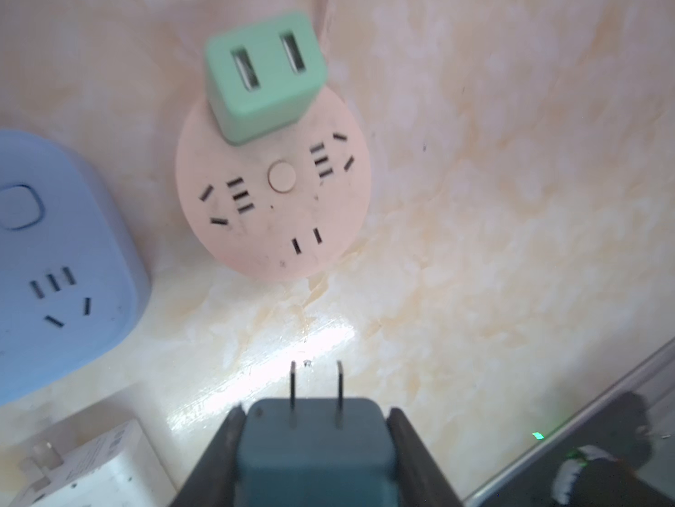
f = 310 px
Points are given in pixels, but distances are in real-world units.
1. distance the spot at (591,265) and the spot at (290,474)
My estimate is 0.321m.
2. What depth does the camera see the spot at (265,172) at?
Depth: 0.150m.
3. What's the depth to the spot at (636,341)?
It's roughly 0.321m from the lens.
4. Say the depth of the spot at (591,265).
0.288m from the camera.
